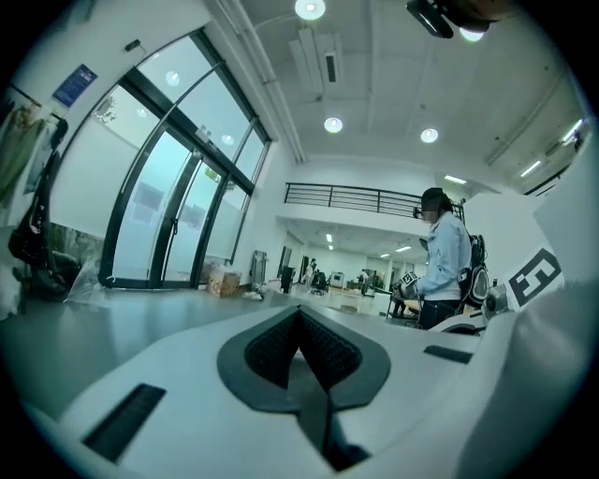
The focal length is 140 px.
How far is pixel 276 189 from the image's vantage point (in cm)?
432.5

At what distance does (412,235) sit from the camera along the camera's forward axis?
3543 mm

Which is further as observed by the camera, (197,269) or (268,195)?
(268,195)

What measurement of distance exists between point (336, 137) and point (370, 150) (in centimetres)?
134.9

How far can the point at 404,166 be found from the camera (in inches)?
159.94

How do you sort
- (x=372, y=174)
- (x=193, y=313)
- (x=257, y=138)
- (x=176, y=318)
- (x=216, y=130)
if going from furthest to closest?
1. (x=372, y=174)
2. (x=257, y=138)
3. (x=216, y=130)
4. (x=193, y=313)
5. (x=176, y=318)

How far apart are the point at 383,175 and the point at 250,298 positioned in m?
5.42

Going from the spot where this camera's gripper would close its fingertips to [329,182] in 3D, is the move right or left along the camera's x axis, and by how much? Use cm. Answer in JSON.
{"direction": "right", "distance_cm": 110.6}

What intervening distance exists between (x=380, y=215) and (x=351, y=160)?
2.35 m

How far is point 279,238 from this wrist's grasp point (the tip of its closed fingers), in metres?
5.17

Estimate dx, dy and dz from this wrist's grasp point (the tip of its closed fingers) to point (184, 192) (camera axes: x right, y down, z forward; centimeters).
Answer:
(-190.4, -82.1, 186.2)

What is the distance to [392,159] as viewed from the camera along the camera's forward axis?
416.0 centimetres

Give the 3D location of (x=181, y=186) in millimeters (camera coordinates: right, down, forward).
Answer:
(-1908, -840, 1879)

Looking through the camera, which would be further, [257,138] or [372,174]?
[372,174]

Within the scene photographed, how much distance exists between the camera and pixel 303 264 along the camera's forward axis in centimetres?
861.3

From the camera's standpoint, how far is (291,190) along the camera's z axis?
15.981ft

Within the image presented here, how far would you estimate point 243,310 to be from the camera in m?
2.19

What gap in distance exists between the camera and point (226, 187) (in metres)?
2.76

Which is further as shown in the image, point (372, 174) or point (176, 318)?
point (372, 174)

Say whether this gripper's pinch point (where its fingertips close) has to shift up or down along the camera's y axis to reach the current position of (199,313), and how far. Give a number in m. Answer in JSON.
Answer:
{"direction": "down", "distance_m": 0.992}

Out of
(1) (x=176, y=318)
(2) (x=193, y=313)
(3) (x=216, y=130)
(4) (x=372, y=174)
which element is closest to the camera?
(1) (x=176, y=318)

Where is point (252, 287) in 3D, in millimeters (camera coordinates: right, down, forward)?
(-1196, 1348, 3579)

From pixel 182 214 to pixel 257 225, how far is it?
78.43 inches

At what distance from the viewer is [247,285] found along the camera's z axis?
12.296ft

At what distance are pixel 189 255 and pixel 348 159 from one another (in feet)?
18.12

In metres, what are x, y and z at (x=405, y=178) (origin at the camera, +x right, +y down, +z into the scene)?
(3.738, -2.043, 3.961)

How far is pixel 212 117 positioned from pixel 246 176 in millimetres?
1615
